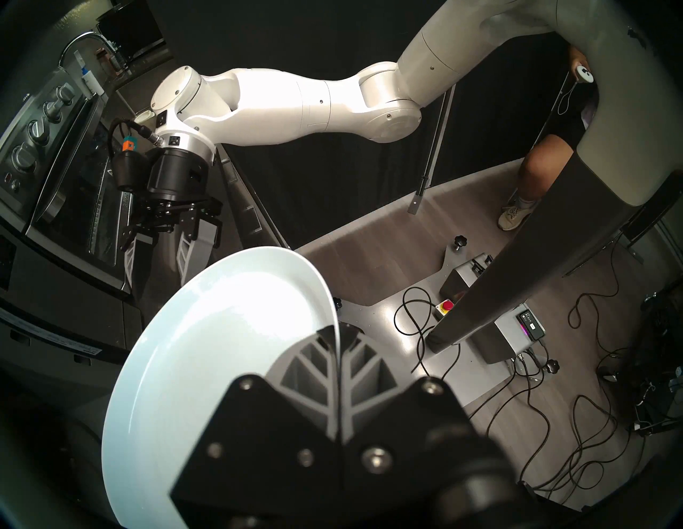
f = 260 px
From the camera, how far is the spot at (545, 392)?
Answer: around 99.3 cm
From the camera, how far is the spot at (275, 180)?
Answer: around 97.1 cm
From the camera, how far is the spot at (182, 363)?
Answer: around 17.2 cm
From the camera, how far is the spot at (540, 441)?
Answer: around 90.2 cm
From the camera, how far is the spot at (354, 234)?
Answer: around 147.7 cm
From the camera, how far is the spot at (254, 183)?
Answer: around 94.3 cm
